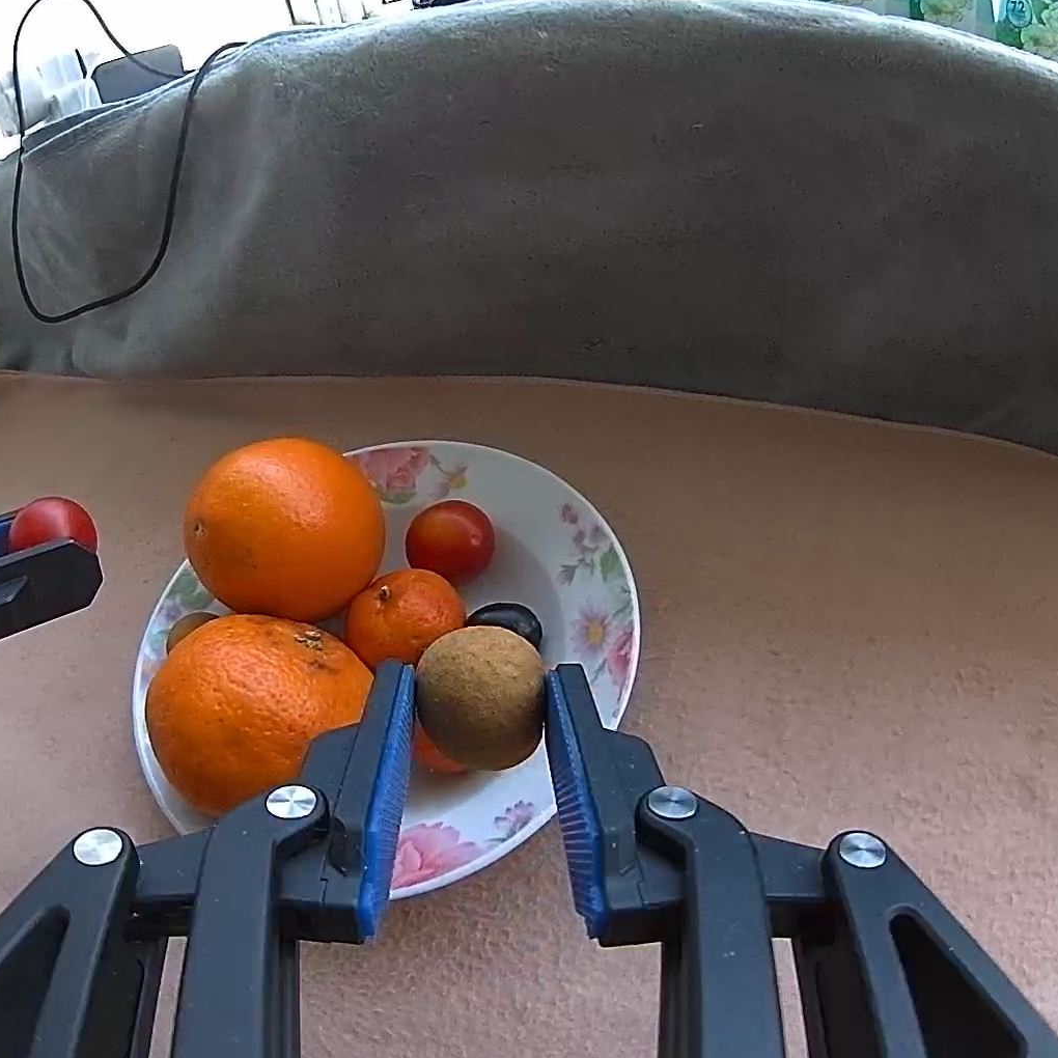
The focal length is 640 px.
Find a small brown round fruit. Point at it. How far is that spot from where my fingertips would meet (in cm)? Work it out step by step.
Where the fingertips would meet: pixel (478, 695), depth ≈ 12.9 cm
Small brown round fruit: pixel (476, 676), depth ≈ 11.4 cm
Ahead = object depth - fingertip depth = 11.4 - 12.9 = -1.5 cm
Right of the fingertips ≈ 0.0 cm
Down from the fingertips ≈ -0.8 cm
Total distance = sqrt(ahead^2 + right^2 + down^2) = sqrt((-1.5)^2 + 0.0^2 + (-0.8)^2) = 1.7 cm
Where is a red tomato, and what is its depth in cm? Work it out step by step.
Position in the image: (453, 540)
Opposite edges: (411, 522), (493, 556)
Apparent span = sqrt((493 - 411)^2 + (556 - 522)^2) = 89 px
Physical span ≈ 3.1 cm
Depth = focal length * physical span / apparent span = 640 * 3.1 / 89 = 22.3 cm
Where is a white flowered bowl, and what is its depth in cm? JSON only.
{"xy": [562, 563], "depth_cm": 21.8}
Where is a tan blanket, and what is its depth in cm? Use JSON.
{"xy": [902, 634], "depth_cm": 18.9}
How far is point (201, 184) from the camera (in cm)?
26.4
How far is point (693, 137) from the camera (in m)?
0.187
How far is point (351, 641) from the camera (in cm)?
20.3
